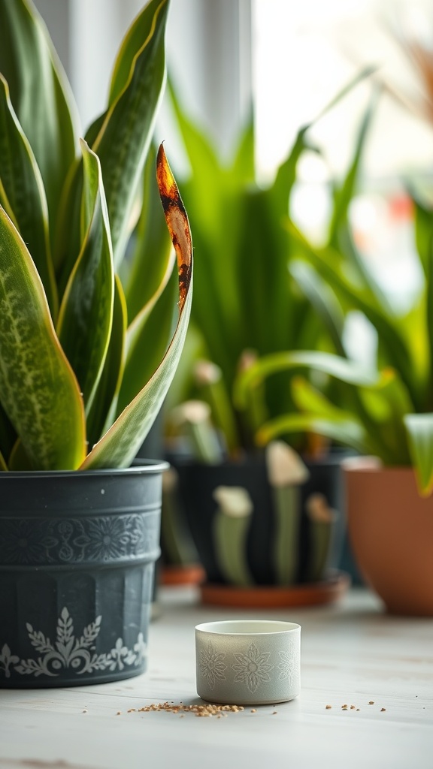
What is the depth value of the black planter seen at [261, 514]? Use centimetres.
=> 119 cm
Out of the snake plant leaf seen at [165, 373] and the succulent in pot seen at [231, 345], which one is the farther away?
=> The succulent in pot
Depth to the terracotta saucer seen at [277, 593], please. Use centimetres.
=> 119 cm
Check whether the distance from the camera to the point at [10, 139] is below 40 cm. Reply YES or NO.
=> NO
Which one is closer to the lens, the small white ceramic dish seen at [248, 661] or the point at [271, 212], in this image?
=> The small white ceramic dish seen at [248, 661]
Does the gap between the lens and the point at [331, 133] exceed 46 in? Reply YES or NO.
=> YES
